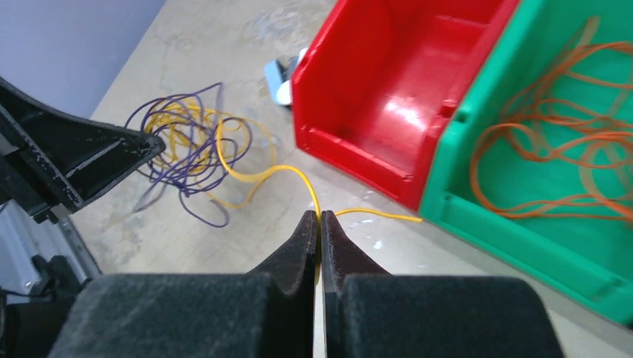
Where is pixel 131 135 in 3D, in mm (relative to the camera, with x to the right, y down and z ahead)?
(-134, -34, 225)

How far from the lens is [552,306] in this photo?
20.7 cm

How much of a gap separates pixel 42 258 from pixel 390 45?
1.623 feet

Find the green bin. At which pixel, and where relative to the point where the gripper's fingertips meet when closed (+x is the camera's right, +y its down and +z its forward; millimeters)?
[507,239], offset (111, 17, 41)

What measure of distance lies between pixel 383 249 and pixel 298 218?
0.08m

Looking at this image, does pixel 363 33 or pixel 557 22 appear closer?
pixel 557 22

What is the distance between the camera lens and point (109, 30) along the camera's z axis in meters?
0.50

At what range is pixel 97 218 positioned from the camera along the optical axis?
42.8cm

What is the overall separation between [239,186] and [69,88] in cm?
38.3

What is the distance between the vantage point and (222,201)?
1.129 ft

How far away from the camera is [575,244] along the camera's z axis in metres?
0.21

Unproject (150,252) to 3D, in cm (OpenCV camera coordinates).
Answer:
(-19.8, 7.8, 37.0)

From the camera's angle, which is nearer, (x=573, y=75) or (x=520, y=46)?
(x=520, y=46)

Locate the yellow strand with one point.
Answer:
[263, 176]

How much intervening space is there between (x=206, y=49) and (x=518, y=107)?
14.46 inches

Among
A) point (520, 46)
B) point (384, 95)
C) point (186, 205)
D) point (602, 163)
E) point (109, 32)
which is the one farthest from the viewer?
point (109, 32)

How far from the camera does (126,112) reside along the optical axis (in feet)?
1.50

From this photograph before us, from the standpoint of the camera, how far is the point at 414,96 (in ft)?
0.92

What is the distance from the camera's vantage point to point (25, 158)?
0.18 m
